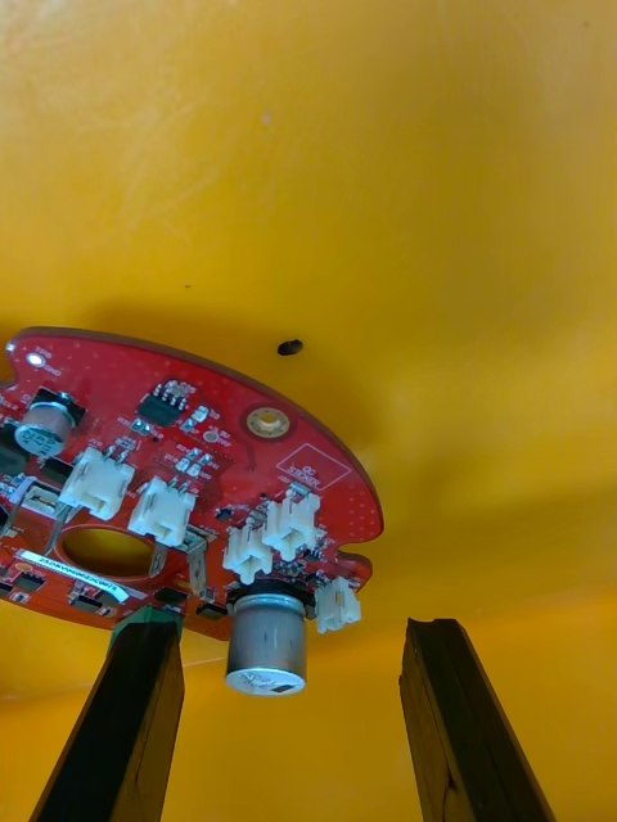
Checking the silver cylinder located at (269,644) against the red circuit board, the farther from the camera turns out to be the silver cylinder.
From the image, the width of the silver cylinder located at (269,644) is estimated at 1.5 cm.
